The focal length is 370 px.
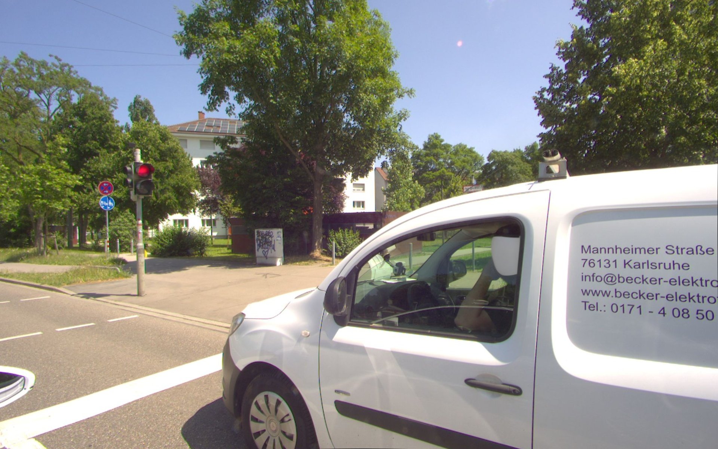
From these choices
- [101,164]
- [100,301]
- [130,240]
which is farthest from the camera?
[101,164]

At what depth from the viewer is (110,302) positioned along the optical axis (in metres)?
8.09

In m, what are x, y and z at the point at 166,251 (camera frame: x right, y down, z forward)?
(-10.28, 1.03, 19.61)

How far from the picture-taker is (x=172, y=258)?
18.0 meters

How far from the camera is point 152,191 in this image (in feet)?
28.3

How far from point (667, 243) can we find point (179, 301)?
8373 mm

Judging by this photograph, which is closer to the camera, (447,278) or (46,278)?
(447,278)

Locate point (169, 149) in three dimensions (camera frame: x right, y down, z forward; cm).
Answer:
(-1516, -624, 2924)

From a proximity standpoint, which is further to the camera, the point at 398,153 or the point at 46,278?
the point at 398,153

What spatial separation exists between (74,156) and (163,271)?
92.1 ft

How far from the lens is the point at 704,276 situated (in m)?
1.30

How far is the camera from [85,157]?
35.2 m

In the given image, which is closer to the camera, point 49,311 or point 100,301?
point 49,311

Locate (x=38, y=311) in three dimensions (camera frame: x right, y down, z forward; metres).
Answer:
(-6.25, 1.50, 7.15)

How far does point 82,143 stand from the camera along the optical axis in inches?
1302

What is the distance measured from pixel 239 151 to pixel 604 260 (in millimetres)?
16747

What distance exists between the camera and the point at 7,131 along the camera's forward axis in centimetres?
2534

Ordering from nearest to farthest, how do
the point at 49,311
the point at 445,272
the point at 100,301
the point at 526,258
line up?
the point at 526,258 → the point at 445,272 → the point at 49,311 → the point at 100,301

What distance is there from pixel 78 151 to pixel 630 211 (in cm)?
4145

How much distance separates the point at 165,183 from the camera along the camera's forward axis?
2919 cm

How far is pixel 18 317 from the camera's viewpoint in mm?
6614

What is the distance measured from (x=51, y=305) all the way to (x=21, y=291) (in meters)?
2.92

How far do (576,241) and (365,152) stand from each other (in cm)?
1361
